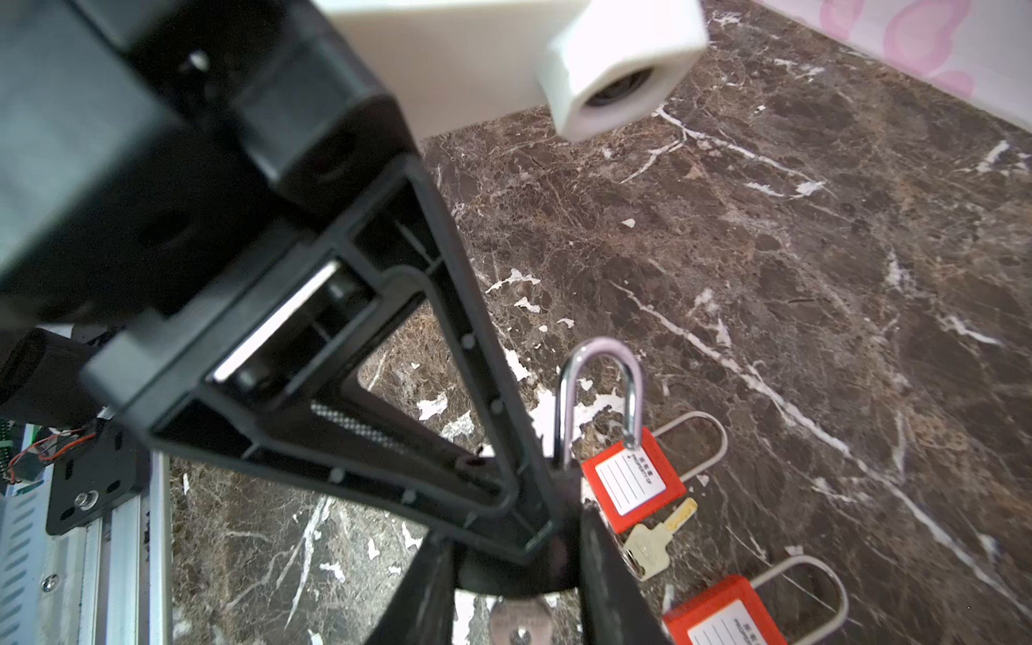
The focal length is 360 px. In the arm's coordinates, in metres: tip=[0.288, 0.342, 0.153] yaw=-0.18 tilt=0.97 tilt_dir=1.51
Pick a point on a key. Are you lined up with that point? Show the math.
Key: at (646, 540)
Spot straight below the gripper: (509, 530)
Gap right in the picture ≈ 0.054 m
Gap up in the picture ≈ -0.004 m
Picture right, in the arm's axes = (cos(yaw), sin(yaw)) = (cos(-0.18), sin(-0.18)) = (0.984, -0.179)
Picture up, in the arm's axes = (-sin(yaw), cos(yaw)) = (0.179, 0.984)
Move = gap right × picture right + gap up × picture up = 0.054 × (0.984, -0.179) + (-0.004) × (0.179, 0.984) = (0.052, -0.014) m
New position = tip + move = (0.288, 0.342) + (0.052, -0.014) = (0.340, 0.328) m
Distance to move = √(0.052² + (-0.014)²) = 0.054 m
Lined up (within 0.02 m)? 0.054 ≥ 0.02, so no
